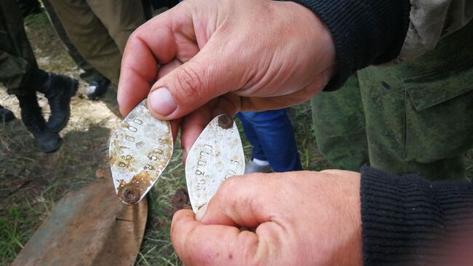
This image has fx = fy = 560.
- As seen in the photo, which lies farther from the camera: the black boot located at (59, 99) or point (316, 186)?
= black boot located at (59, 99)
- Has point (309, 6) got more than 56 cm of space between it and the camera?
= Yes
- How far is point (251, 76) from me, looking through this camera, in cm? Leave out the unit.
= 99.6
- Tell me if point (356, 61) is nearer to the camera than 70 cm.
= No
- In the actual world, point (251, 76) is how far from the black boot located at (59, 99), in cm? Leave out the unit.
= 150.0
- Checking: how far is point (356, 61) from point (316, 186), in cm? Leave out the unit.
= 31.3
